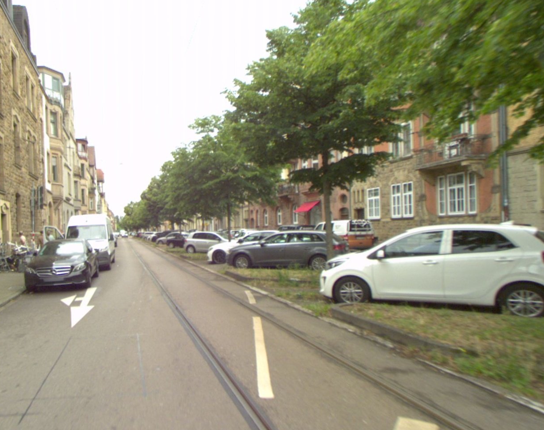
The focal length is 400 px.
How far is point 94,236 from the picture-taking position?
17.2 meters

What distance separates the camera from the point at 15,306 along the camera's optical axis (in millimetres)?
8590

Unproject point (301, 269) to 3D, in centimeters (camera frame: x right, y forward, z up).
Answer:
(79, 1382, -177)

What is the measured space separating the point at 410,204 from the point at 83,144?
42068 mm

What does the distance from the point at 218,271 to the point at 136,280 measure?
3499mm

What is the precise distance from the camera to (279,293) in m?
10.2

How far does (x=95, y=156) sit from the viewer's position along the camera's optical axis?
240ft

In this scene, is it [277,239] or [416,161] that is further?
[416,161]

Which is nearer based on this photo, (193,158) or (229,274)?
(229,274)

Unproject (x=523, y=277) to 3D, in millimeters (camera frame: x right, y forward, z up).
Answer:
(3502, 7162, -949)

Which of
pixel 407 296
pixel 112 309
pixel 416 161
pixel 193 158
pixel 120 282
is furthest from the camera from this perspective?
pixel 416 161

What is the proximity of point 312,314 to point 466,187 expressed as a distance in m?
17.2

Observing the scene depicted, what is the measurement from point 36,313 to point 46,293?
2.97m

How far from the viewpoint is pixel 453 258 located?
25.0 feet

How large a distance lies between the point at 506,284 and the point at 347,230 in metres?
17.2

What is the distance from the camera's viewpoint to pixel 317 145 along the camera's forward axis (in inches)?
456

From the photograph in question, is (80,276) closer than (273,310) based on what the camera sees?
No

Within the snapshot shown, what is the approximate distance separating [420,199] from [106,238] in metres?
17.7

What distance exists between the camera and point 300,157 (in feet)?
40.9

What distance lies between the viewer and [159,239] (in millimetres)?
40868

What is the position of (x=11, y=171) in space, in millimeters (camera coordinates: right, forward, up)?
(-12008, 16421, 2114)

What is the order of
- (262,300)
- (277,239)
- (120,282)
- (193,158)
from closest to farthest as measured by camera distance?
(262,300) < (120,282) < (277,239) < (193,158)

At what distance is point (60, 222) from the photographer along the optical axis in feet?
104
